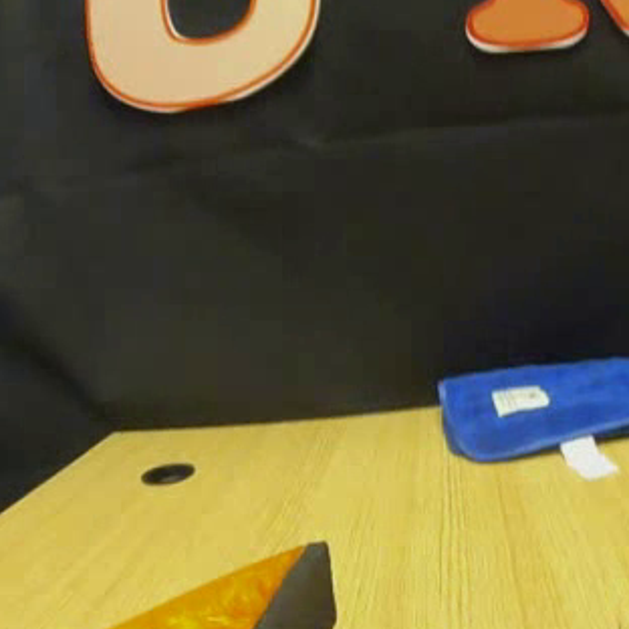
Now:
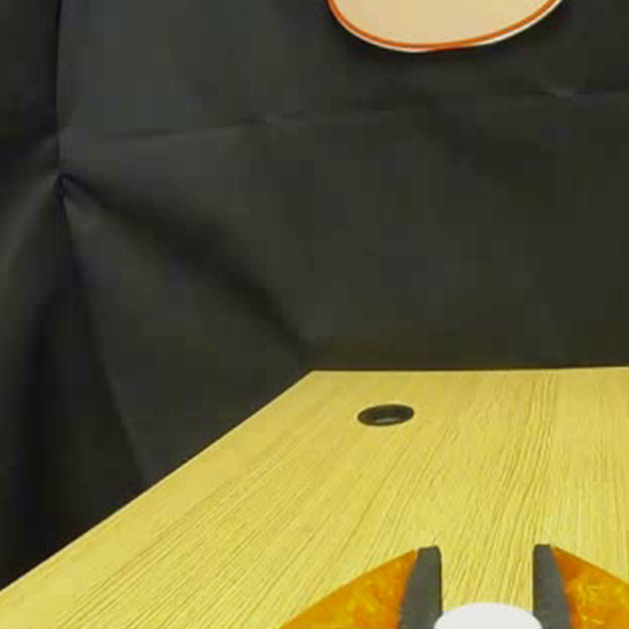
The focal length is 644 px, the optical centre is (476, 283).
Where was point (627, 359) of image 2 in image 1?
[411, 403]
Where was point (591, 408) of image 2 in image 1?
[364, 455]
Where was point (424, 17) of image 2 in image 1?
[178, 74]
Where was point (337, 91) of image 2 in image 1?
[105, 154]
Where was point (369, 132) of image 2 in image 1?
[131, 192]
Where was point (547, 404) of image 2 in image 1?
[320, 453]
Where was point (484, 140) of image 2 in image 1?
[238, 193]
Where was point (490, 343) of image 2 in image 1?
[268, 394]
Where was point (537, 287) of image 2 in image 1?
[304, 336]
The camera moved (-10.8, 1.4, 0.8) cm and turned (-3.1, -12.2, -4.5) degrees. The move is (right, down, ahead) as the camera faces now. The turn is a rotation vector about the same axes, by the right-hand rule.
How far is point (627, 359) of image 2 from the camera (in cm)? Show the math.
In image 1: (411, 403)
Lens distortion: too large to triangulate
Depth by eye ≈ 71.2 cm
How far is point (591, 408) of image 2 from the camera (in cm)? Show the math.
In image 1: (364, 455)
Lens distortion: too large to triangulate
Depth by eye ≈ 61.7 cm
